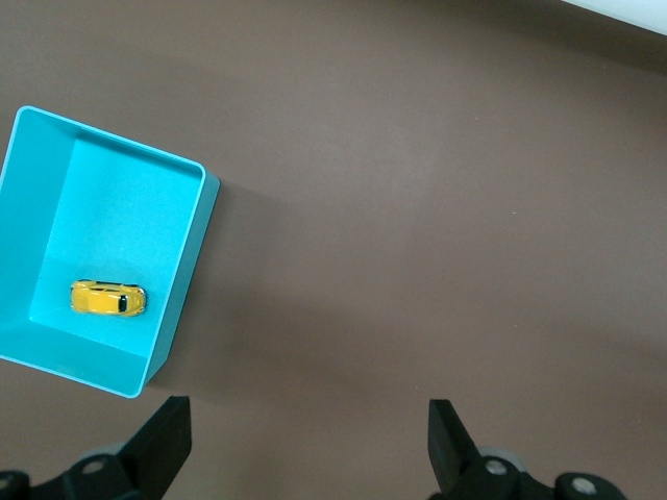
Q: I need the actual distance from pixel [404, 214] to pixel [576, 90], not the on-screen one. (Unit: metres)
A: The distance is about 0.314 metres.
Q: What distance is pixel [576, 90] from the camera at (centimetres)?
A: Somewhere near 59.6 centimetres.
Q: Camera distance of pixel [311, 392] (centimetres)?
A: 63.6 centimetres, roughly.
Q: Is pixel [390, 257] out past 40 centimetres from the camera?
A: Yes.
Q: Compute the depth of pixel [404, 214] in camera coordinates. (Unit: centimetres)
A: It's 61.1 centimetres away.
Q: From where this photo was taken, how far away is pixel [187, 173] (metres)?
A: Around 0.599 metres.
